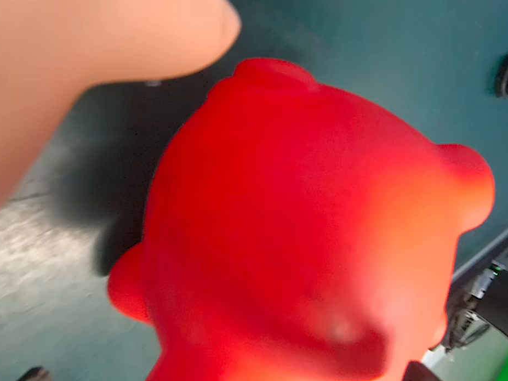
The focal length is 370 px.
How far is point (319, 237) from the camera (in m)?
0.09
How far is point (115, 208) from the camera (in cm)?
15.2
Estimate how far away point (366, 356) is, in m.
0.09
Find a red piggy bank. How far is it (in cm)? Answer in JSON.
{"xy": [286, 273], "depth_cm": 9.1}
